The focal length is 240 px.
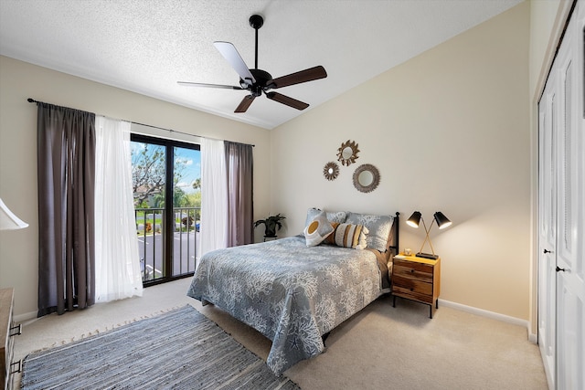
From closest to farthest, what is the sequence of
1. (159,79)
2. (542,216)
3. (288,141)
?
(542,216) < (159,79) < (288,141)

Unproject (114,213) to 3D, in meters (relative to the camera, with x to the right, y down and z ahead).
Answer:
(-2.23, 0.23, 3.05)

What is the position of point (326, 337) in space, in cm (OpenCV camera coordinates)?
(31, 129, 220)

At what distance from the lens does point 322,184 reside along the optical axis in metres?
4.21

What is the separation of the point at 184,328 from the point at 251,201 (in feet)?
8.31

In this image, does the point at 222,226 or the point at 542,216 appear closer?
the point at 542,216

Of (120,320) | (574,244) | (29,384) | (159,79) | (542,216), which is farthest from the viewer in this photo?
(159,79)

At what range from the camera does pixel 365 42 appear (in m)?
2.85

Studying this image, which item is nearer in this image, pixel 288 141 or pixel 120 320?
pixel 120 320

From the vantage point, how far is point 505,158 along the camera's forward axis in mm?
2564

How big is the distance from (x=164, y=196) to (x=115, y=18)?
2255 mm

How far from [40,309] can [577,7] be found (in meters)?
4.65

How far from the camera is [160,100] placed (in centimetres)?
354

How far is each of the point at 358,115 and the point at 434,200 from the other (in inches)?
64.9

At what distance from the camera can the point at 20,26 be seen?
2176 mm

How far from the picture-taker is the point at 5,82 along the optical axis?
244 centimetres

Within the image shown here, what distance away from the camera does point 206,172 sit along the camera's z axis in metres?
4.00

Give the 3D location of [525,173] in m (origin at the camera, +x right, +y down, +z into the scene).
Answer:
(2.35, -0.22, 2.47)

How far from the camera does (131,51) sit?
2574mm

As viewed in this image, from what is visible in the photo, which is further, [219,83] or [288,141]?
[288,141]

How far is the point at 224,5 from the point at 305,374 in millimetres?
3109

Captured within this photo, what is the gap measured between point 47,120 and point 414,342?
14.1 ft

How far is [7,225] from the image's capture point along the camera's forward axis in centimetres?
136
